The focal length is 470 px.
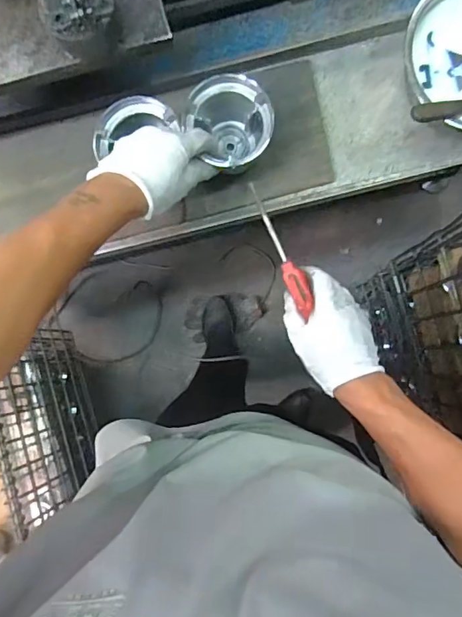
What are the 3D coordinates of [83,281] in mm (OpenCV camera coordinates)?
(-412, -75, 1327)

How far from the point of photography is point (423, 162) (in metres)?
0.558

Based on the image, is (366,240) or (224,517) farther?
(366,240)

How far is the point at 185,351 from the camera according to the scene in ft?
4.462

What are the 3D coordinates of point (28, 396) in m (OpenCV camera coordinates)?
(-0.415, 0.180, 0.969)

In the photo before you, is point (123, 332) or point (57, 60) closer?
point (57, 60)

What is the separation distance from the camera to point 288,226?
1396 millimetres

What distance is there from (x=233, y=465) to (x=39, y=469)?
68.4 centimetres

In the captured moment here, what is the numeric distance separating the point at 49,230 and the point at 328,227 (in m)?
1.121

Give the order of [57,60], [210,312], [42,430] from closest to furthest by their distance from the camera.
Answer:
[57,60] → [42,430] → [210,312]

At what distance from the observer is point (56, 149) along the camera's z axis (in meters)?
0.574

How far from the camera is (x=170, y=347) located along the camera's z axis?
1.363 metres

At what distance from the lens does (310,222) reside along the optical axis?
138.7 centimetres

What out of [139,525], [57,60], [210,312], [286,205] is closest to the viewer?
[139,525]

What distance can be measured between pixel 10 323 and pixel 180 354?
105.0 cm

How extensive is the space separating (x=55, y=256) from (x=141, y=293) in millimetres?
1002

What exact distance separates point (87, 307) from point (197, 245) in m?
0.351

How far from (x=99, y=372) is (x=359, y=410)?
101.8 centimetres

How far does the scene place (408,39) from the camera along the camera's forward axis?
1.690ft

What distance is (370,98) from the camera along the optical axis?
22.70 inches

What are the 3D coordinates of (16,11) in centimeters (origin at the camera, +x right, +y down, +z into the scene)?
(-20.6, -28.6, 46.7)

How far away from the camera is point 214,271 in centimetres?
133.8
